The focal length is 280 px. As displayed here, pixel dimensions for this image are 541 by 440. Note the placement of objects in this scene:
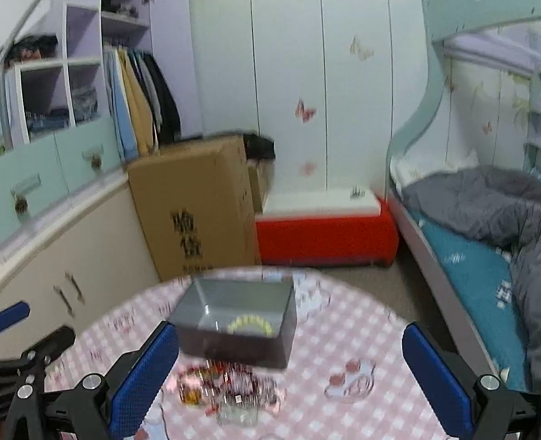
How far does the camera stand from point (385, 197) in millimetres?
1654

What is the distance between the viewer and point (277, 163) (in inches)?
65.64

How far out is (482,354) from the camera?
1.717 feet

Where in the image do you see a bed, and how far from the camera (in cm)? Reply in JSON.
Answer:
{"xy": [515, 241], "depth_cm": 75.9}

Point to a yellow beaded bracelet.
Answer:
(251, 325)

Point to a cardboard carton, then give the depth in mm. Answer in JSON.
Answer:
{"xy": [200, 204], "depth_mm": 1050}

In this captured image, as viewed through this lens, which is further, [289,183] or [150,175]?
[289,183]

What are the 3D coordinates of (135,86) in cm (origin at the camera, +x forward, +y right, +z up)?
(109.0, -63.8, 63.6)

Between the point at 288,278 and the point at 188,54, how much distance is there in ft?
4.862

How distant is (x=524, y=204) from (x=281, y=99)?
1319 mm

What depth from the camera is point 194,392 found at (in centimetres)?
26.9

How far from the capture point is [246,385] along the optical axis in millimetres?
276

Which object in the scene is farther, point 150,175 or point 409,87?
point 409,87

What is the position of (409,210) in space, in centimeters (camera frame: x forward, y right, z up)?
(125.9, 68.7, 5.6)

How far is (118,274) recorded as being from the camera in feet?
3.165

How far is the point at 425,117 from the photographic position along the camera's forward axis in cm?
139.1

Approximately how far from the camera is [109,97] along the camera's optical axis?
102.1cm

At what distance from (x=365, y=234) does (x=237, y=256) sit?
0.690m

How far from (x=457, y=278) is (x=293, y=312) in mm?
740

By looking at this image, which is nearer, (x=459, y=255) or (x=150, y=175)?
(x=459, y=255)
